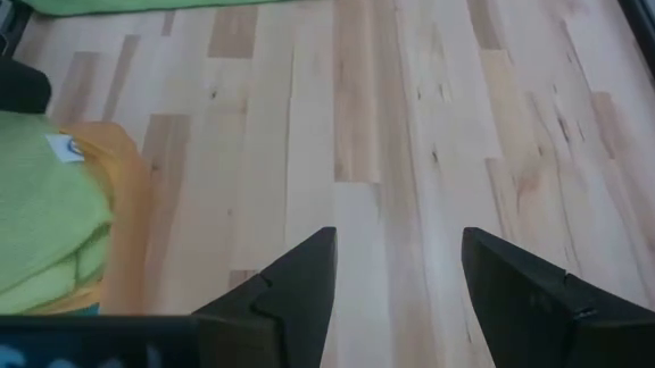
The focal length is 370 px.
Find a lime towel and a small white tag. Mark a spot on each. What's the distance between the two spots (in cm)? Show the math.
Lime towel: at (54, 207), depth ~ 25.1 cm
Small white tag: at (64, 147), depth ~ 25.5 cm
Gap in the image plane ~ 4.2 cm
Depth gap = 25.5 - 25.1 = 0.4 cm
Total distance = sqrt(gap in the image plane**2 + depth gap**2) = sqrt(4.2**2 + 0.4**2) = 4.2 cm
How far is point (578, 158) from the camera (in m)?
0.395
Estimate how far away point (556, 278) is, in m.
0.071
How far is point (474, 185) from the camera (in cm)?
36.6
